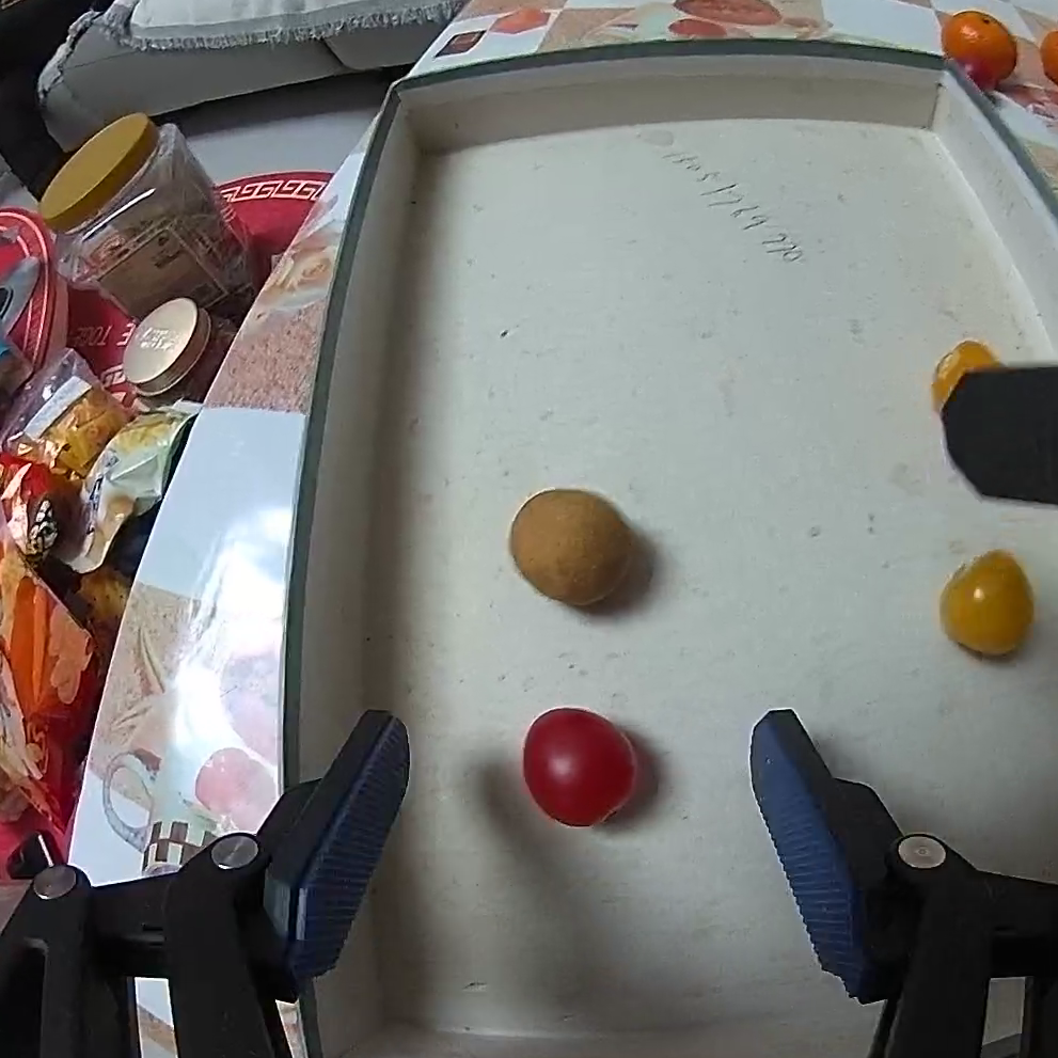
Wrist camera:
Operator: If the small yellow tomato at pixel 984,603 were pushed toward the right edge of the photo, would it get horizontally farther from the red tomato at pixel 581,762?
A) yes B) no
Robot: A
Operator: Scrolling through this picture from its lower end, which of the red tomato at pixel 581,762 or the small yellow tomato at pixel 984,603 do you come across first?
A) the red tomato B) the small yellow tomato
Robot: A
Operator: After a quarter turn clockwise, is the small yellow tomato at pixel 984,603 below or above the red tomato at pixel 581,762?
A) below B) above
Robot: A
